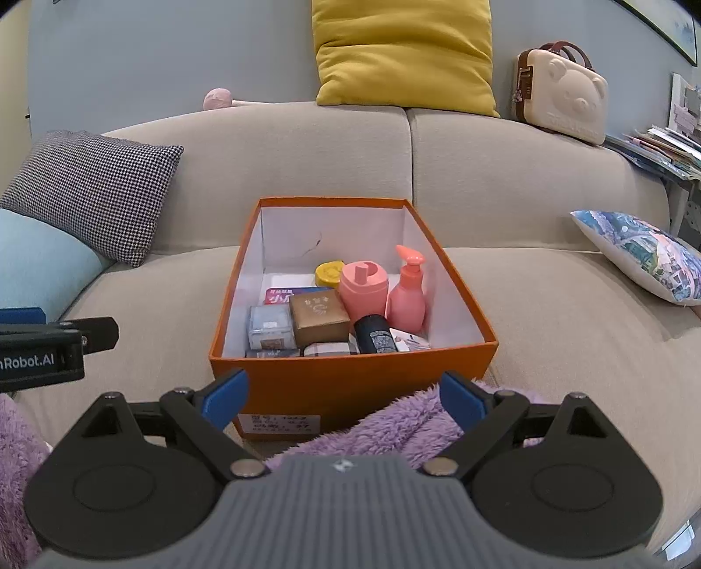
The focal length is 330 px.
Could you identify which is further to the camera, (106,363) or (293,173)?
(293,173)

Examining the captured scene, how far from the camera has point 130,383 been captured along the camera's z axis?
25.9 centimetres

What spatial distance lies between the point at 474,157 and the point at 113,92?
89.9cm

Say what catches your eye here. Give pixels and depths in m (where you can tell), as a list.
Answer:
- orange box [350,376]: 0.194 m
- dark tube [375,335]: 0.298 m
- yellow cushion [402,51]: 0.507 m
- pink round container [363,286]: 0.315 m
- pink pump bottle [406,293]: 0.317 m
- purple fluffy blanket [395,428]

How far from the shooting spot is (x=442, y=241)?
1.939 feet

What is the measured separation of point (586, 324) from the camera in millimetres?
354

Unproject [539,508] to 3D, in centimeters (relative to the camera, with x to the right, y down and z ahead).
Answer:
(3.2, 3.6, 4.1)

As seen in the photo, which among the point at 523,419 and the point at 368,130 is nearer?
the point at 523,419

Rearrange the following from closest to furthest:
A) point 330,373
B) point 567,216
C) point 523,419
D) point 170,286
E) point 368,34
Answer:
point 523,419 < point 330,373 < point 170,286 < point 368,34 < point 567,216

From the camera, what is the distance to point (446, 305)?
281 millimetres

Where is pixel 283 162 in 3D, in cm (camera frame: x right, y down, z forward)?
(-12.4, -24.2, 53.3)

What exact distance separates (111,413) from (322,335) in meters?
0.24

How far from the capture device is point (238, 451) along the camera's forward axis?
0.200 feet

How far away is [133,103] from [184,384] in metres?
0.76

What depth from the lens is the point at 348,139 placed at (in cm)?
54.0

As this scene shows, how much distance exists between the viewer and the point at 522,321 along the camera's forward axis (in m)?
0.36

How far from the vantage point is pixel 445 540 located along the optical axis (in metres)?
0.04

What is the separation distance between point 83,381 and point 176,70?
718mm
